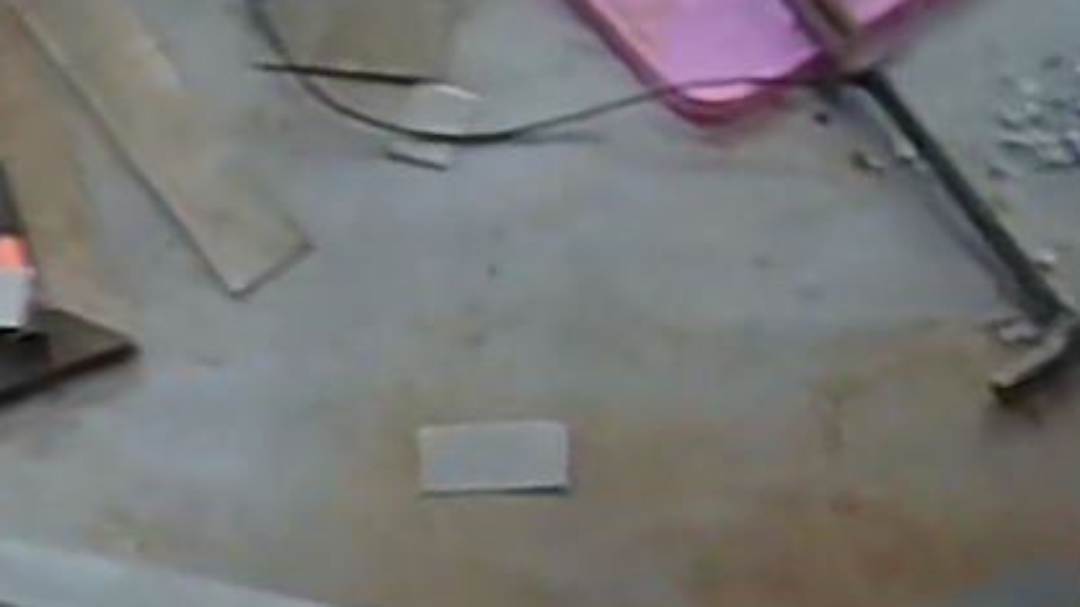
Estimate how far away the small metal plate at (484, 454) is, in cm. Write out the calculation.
Edge pixels: (417, 460), (572, 457)
True size ≈ 5.7 cm
Size in pixels = √((572 - 417)² + (460 - 457)²) = 155 px
Focal length ≈ 1780 px
Distance = focal length × true size / size in pixels = 1780 × 5.7 / 155 = 65.5 cm
